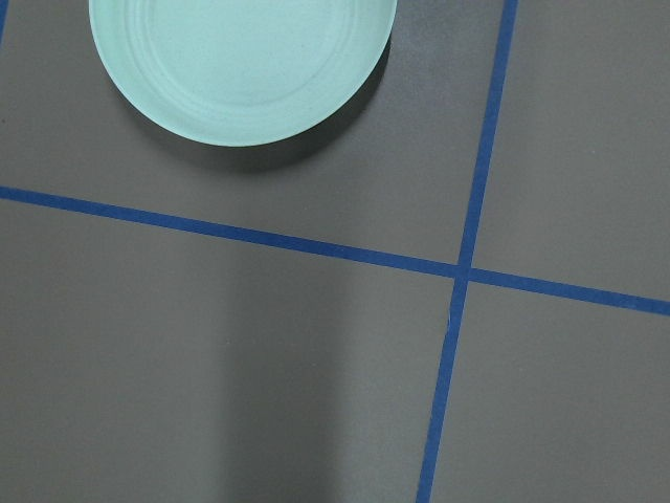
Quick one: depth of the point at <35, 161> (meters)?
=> 0.396 meters
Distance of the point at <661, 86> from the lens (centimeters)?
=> 36.0 centimeters
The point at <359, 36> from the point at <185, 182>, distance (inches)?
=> 6.9 inches
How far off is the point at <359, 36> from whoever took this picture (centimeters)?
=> 36.3 centimeters
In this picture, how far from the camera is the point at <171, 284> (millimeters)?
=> 388 millimeters
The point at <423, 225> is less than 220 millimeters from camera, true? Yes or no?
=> No
